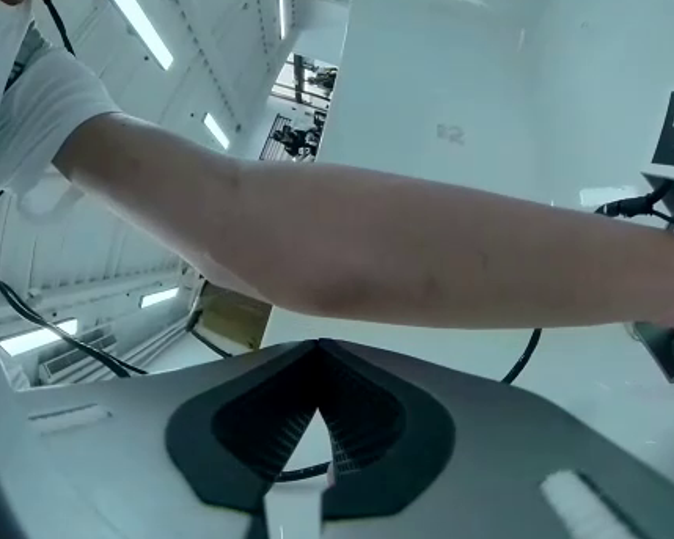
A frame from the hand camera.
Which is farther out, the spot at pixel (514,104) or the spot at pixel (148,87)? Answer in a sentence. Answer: From the camera's viewpoint, the farther of the spot at pixel (514,104) and the spot at pixel (148,87) is the spot at pixel (148,87).
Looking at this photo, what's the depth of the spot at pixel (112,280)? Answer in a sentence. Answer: In this image, the depth of the spot at pixel (112,280) is roughly 2.49 metres.
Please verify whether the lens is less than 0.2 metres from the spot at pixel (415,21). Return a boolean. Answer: false
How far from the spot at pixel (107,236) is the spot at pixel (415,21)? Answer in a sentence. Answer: The straight-line distance between the spot at pixel (415,21) and the spot at pixel (107,236) is 3.55 metres.
